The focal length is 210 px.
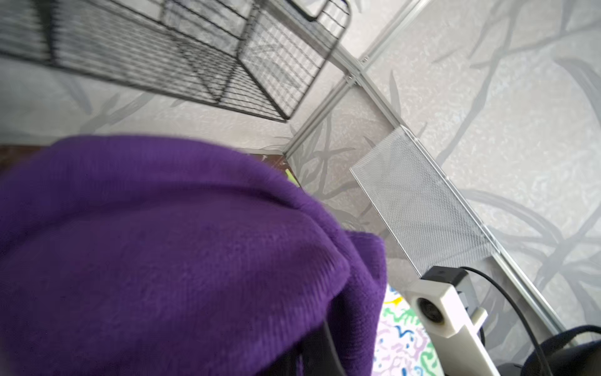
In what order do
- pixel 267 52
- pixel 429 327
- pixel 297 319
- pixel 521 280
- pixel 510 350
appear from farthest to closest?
1. pixel 510 350
2. pixel 521 280
3. pixel 267 52
4. pixel 429 327
5. pixel 297 319

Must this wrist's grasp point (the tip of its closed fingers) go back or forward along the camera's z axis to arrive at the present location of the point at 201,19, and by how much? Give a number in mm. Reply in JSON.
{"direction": "forward", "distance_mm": 233}

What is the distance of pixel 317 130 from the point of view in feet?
2.664

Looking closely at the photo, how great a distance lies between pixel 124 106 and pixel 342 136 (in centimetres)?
60.7

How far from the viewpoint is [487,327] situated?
56.2 cm

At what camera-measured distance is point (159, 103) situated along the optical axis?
1.449ft

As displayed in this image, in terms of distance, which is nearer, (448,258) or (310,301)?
(310,301)

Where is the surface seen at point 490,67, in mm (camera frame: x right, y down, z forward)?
(473, -277, 520)

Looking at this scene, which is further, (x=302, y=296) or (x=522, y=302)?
(x=522, y=302)

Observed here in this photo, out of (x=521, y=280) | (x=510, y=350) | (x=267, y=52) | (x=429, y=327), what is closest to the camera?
(x=429, y=327)

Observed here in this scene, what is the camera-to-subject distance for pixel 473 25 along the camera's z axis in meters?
0.530

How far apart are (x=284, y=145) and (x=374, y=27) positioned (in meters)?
0.463

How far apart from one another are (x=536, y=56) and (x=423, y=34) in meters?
0.253

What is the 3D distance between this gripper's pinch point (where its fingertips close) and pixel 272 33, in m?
0.488

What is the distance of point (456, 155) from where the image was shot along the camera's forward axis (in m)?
0.575

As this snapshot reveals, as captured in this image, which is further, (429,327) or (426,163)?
(426,163)

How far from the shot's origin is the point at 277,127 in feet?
2.412

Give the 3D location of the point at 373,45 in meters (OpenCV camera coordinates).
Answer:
(0.227, -0.404, 0.644)

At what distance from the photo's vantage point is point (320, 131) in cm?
80.6

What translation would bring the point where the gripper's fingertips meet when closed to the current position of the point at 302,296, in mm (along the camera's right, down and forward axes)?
(1, -14, -22)

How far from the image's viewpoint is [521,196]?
0.506 meters

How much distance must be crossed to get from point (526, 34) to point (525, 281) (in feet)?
1.761

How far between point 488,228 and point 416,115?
0.343 metres

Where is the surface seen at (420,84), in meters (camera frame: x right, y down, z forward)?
(0.351, -0.277, 0.609)

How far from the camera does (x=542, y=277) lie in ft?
1.625

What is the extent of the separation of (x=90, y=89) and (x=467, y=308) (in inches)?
22.64

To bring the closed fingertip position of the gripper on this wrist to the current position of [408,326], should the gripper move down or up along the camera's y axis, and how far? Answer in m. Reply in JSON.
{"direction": "down", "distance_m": 0.038}
